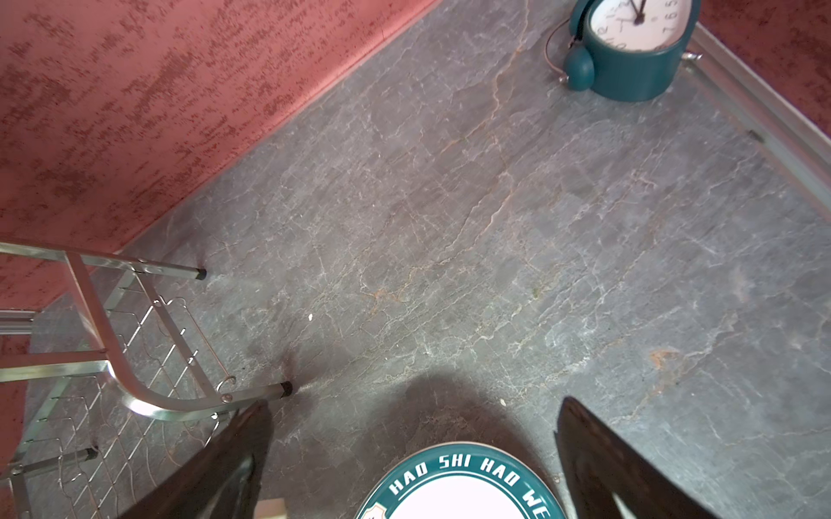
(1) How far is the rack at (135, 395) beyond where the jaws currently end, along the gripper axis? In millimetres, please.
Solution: Approximately 99 mm.
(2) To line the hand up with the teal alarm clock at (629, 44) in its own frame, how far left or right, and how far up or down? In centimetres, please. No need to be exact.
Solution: Move 18 cm right and 12 cm up.
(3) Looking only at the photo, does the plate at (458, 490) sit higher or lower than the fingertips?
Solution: In the photo, the plate at (458, 490) appears lower than the fingertips.
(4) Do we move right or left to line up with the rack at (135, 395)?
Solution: For the rack at (135, 395), it's left.
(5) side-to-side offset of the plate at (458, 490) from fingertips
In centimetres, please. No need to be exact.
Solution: Something like 4 cm right.
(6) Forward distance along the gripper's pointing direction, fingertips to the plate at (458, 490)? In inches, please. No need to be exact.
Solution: The plate at (458, 490) is 3 in ahead.
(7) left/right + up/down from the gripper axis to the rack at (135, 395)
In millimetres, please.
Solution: It's 215 mm left and 110 mm down in the gripper's frame.
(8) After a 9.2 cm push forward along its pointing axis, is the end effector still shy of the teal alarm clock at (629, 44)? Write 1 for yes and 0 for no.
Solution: 1
